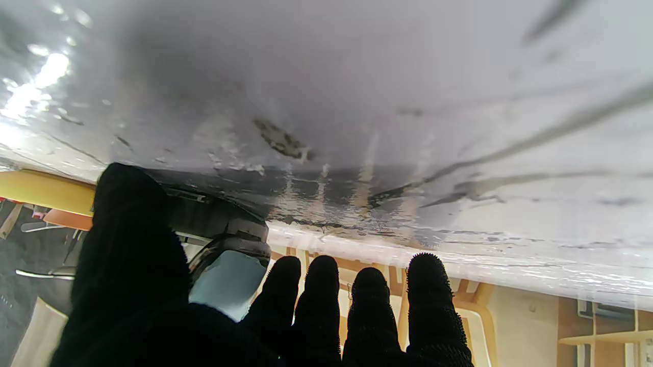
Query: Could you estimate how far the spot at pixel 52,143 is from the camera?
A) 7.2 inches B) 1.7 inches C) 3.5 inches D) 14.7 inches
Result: C
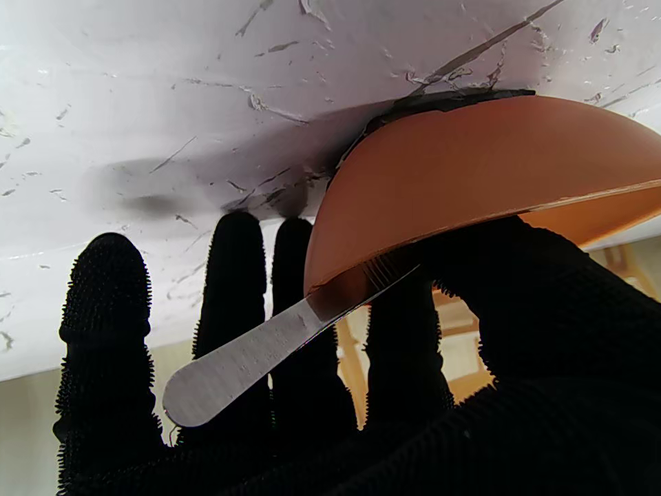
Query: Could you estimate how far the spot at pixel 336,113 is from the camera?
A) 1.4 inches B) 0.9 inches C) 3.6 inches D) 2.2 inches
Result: C
